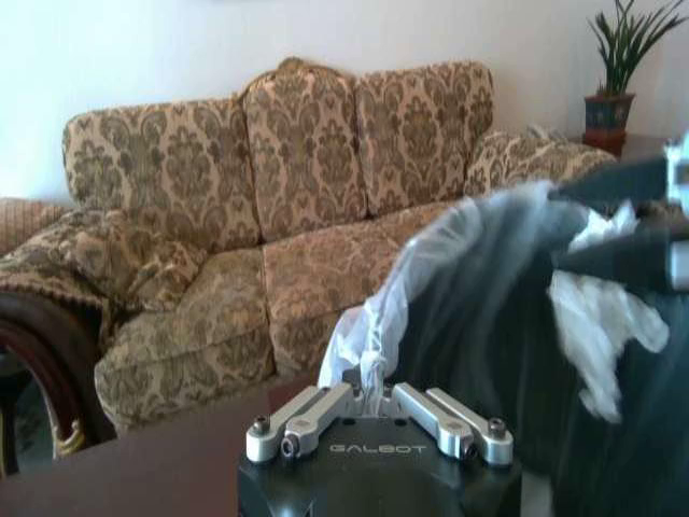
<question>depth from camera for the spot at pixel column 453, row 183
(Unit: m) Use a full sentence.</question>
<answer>The camera sees the spot at pixel column 453, row 183 at a depth of 1.83 m.</answer>
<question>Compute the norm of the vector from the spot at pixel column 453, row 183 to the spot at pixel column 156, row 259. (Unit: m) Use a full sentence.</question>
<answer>The straight-line distance between the spot at pixel column 453, row 183 and the spot at pixel column 156, row 259 is 1.41 m.</answer>
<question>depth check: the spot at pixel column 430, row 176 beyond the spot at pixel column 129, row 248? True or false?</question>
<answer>True.</answer>
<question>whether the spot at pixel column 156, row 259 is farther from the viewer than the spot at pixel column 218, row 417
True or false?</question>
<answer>True.</answer>
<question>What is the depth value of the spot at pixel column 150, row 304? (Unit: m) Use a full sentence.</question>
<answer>From the viewpoint of this photo, the spot at pixel column 150, row 304 is 1.19 m away.</answer>
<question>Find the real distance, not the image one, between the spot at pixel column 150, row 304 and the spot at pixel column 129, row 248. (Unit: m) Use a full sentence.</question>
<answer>The direct distance between the spot at pixel column 150, row 304 and the spot at pixel column 129, row 248 works out to 0.19 m.</answer>
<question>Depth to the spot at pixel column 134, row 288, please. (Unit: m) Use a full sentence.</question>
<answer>Measured from the camera, the spot at pixel column 134, row 288 is 1.20 m away.</answer>
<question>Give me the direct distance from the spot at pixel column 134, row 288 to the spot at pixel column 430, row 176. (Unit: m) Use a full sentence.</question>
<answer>The real-world distance between the spot at pixel column 134, row 288 and the spot at pixel column 430, row 176 is approximately 1.36 m.</answer>
